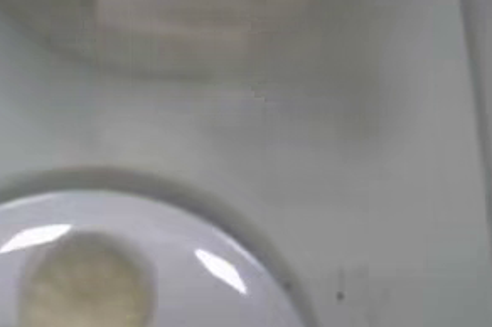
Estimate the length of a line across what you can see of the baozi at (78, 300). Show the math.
Real span ≈ 8.3 cm
Opposite edges: (19, 300), (154, 300)
Span in pixels = 154 - 19 = 135 px
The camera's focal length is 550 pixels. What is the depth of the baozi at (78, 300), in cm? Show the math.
Distance = focal length × real span / span in pixels = 550 × 8.3 / 135 = 33.8 cm
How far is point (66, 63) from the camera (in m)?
0.380
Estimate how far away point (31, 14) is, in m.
0.380
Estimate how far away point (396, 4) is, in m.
0.454
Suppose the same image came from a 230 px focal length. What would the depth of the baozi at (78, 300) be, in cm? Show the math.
Distance = focal length × real span / span in pixels = 230 × 8.3 / 135 = 14.1 cm
